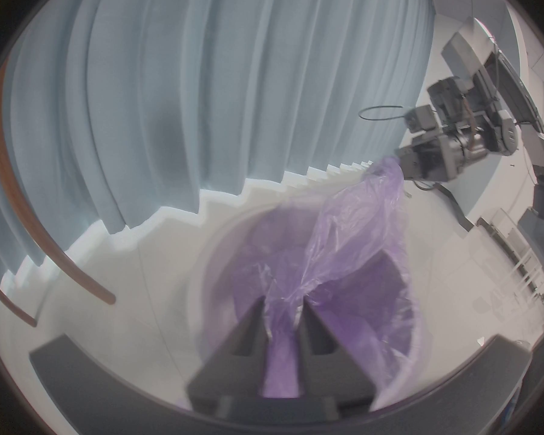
> Given point (318, 134) and point (300, 168), return the one farther from the camera.
Point (300, 168).
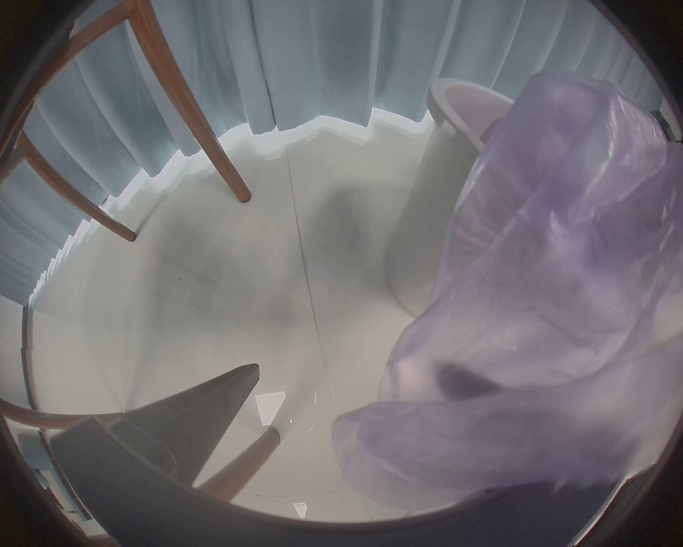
> Given point (258, 154) and point (188, 209), return the one farther from the camera.
Point (258, 154).
